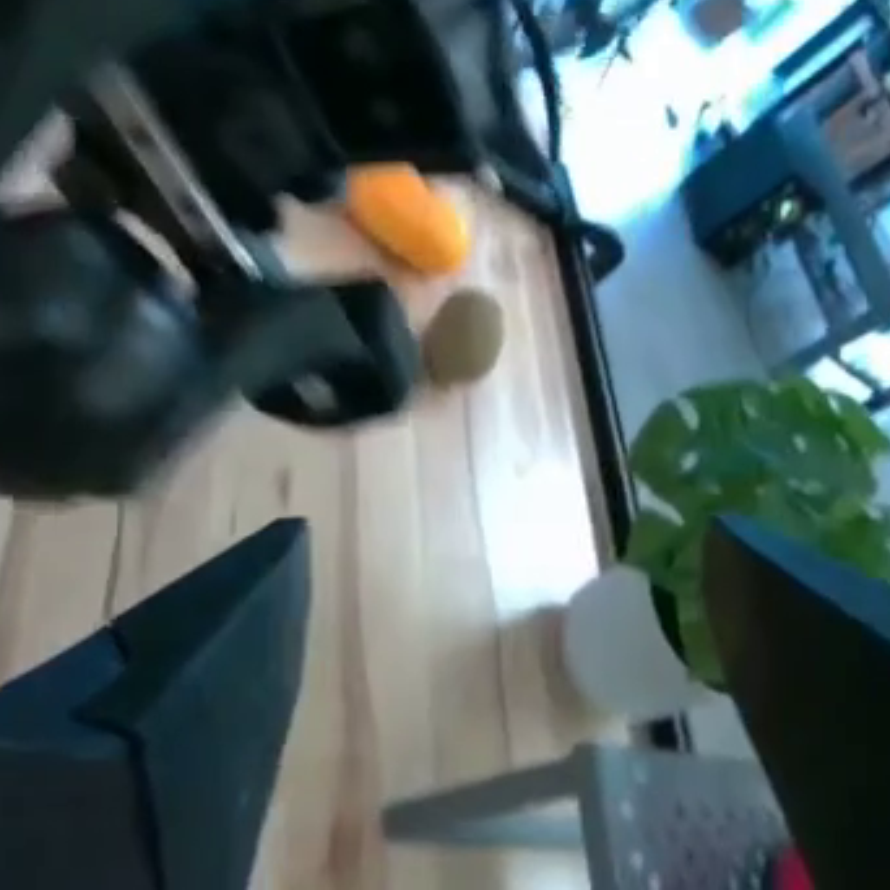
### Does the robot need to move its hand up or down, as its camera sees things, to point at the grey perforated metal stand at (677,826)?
In the picture, down.

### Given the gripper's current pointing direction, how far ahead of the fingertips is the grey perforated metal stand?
About 14.9 centimeters, forward only.

